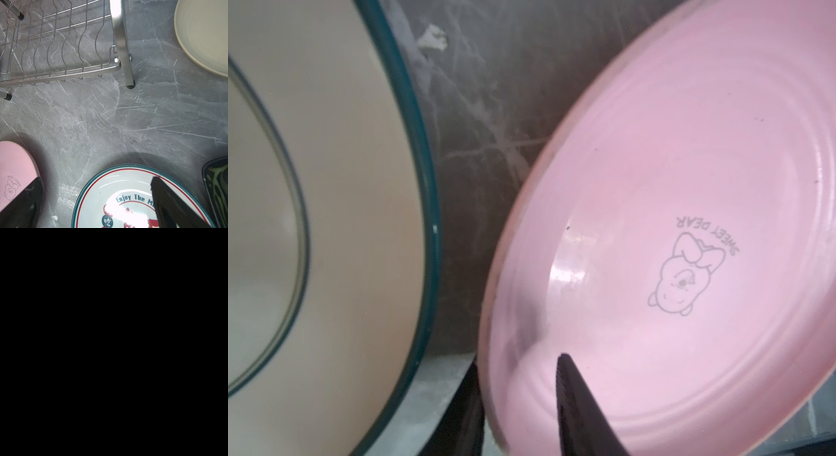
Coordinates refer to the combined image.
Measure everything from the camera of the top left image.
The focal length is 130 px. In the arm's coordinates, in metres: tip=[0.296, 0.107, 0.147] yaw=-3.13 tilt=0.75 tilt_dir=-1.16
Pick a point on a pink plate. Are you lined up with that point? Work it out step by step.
Pink plate: pixel (3, 167)
Going straight down, the gripper lands at: (122, 158)
Gap right in the picture ~ -0.278 m
Gap up in the picture ~ -0.030 m
Picture right, in the arm's axes = (cos(yaw), sin(yaw)) = (cos(-3.13), sin(-3.13)) = (-1.000, -0.012)
Picture up, in the arm's axes = (-sin(yaw), cos(yaw)) = (0.012, -1.000)
Move = gap right * picture right + gap up * picture up = -0.278 * (-1.000, -0.012) + (-0.030) * (0.012, -1.000) = (0.278, 0.033) m
Goal = tip + move = (0.296, 0.107) + (0.278, 0.033) = (0.574, 0.140) m
Length of the move = sqrt(0.278**2 + 0.033**2) = 0.280 m
Lined up (within 0.02 m)? 0.280 >= 0.02, so no
